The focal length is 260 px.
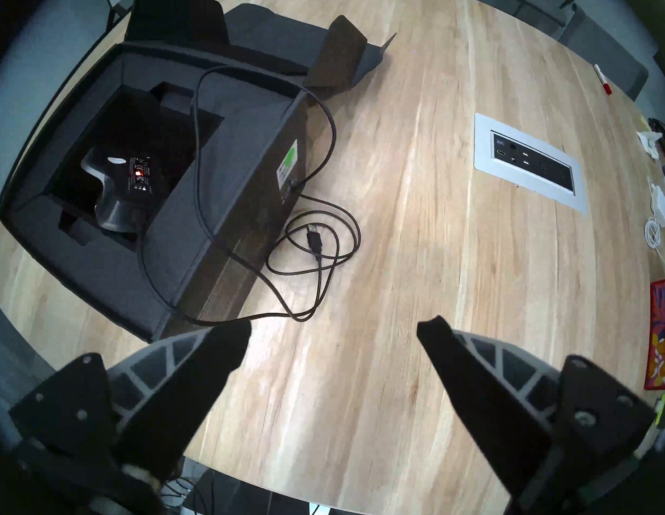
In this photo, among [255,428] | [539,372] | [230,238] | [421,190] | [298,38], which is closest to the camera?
[539,372]

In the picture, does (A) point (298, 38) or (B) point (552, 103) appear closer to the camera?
(A) point (298, 38)

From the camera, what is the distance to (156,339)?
0.472ft

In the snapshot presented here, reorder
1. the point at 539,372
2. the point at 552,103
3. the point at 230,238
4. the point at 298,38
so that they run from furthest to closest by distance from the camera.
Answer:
the point at 552,103 → the point at 298,38 → the point at 230,238 → the point at 539,372

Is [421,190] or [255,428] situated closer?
[255,428]

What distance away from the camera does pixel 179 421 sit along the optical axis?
65 mm

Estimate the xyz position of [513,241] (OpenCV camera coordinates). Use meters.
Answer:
(0.264, -0.023, 0.357)

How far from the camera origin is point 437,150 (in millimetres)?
380

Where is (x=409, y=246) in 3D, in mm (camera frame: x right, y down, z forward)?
(102, -15, 339)

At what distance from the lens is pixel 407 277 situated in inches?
12.94

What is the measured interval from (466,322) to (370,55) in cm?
44.0

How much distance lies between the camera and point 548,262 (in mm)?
356

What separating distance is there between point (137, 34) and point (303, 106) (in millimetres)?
218

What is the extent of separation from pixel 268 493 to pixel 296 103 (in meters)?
0.774

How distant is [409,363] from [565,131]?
1.821 ft

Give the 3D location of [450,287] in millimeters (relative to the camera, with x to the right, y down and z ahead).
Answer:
(154, 39, 331)

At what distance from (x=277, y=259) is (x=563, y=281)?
0.424 m

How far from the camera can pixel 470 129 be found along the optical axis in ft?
1.306

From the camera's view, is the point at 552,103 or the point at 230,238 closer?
the point at 230,238

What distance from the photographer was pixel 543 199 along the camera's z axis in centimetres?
38.2

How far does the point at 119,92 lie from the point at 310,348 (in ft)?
1.064

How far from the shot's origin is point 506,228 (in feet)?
1.184

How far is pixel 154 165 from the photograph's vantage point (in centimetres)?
22.2
